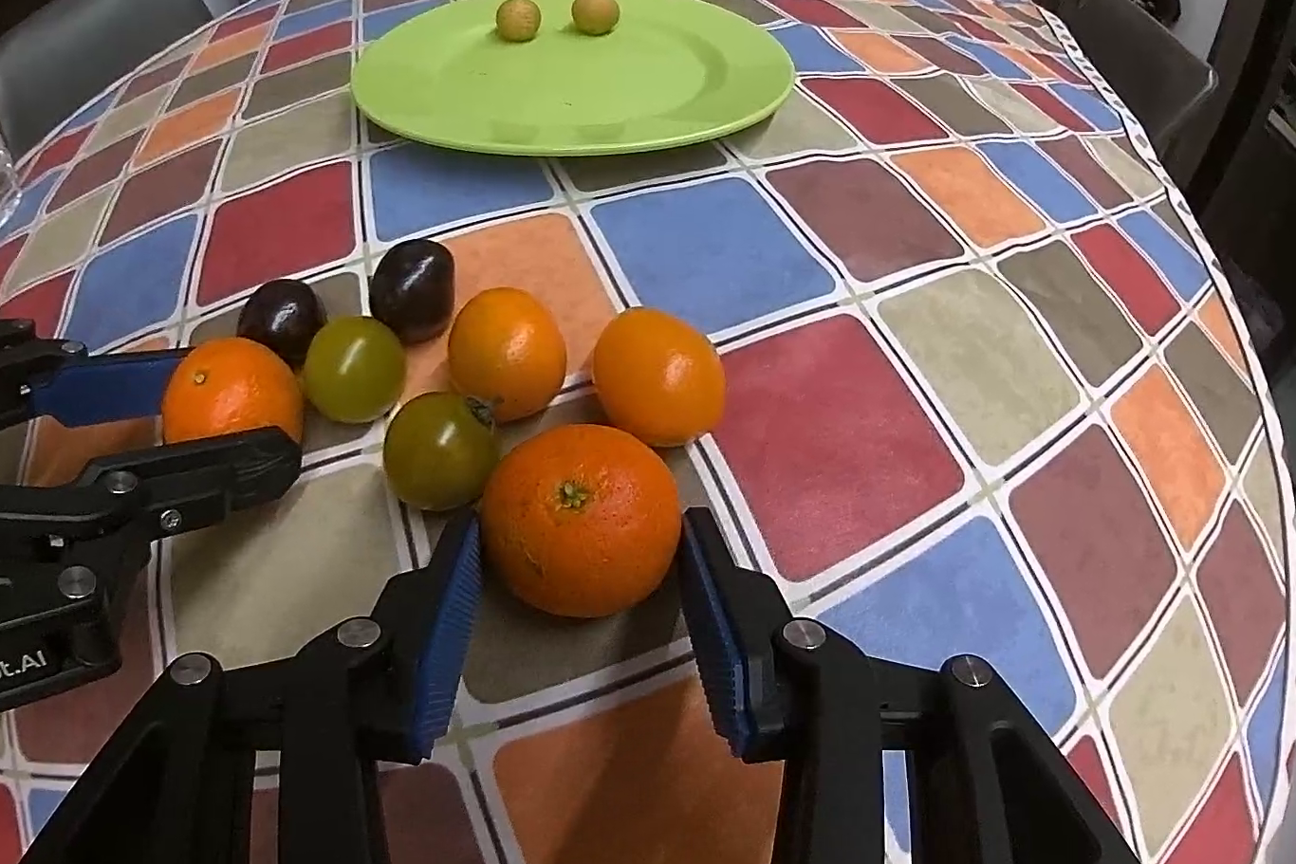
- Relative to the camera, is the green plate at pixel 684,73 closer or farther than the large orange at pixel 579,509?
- farther
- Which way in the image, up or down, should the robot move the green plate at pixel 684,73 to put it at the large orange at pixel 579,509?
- down
